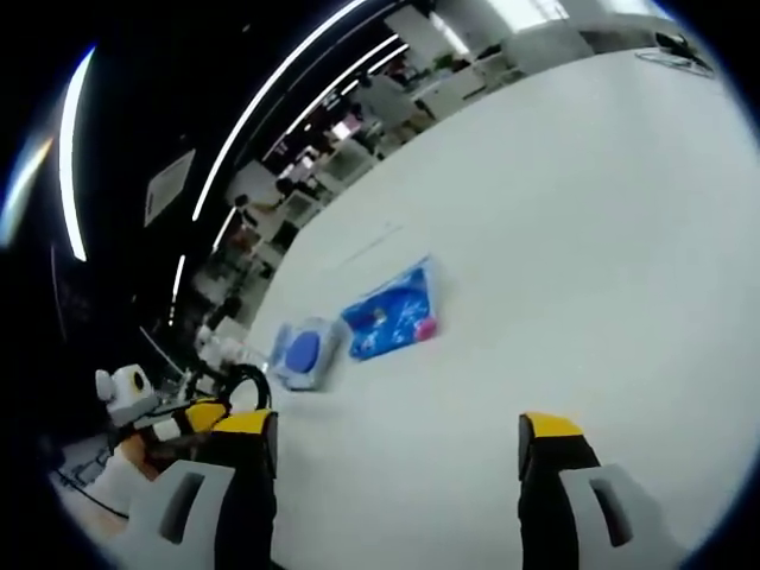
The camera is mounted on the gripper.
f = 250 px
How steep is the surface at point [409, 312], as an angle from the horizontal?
12 degrees
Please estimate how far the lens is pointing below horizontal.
30 degrees
